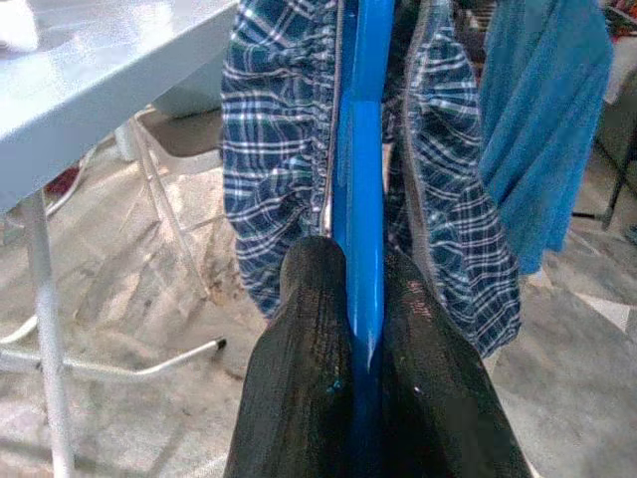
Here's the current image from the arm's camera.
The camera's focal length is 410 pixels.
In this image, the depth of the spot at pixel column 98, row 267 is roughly 114.9 centimetres.
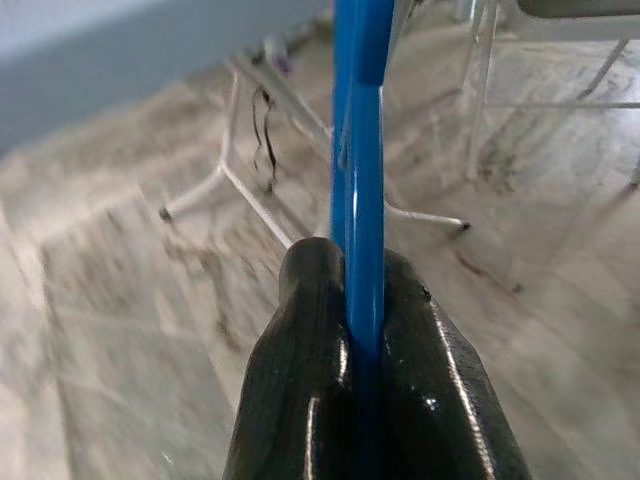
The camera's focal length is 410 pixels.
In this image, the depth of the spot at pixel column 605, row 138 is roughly 109.1 centimetres.
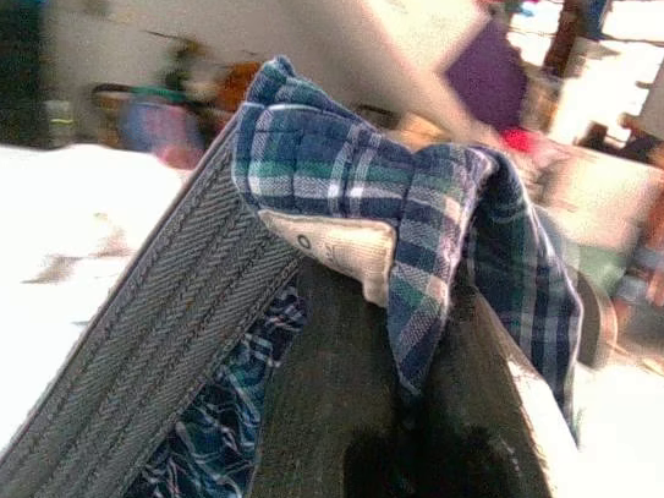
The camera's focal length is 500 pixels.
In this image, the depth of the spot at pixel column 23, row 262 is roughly 43.9 centimetres.
